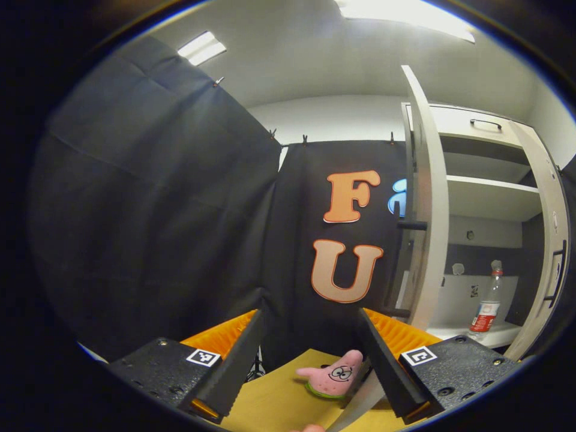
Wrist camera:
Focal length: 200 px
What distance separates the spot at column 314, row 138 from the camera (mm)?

1220 mm

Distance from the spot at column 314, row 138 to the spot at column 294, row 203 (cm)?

57.7 cm

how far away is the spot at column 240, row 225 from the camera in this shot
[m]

0.854 m

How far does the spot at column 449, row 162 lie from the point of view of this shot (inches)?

18.1 in

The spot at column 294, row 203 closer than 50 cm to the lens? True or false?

False

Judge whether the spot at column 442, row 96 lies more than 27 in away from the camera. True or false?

True

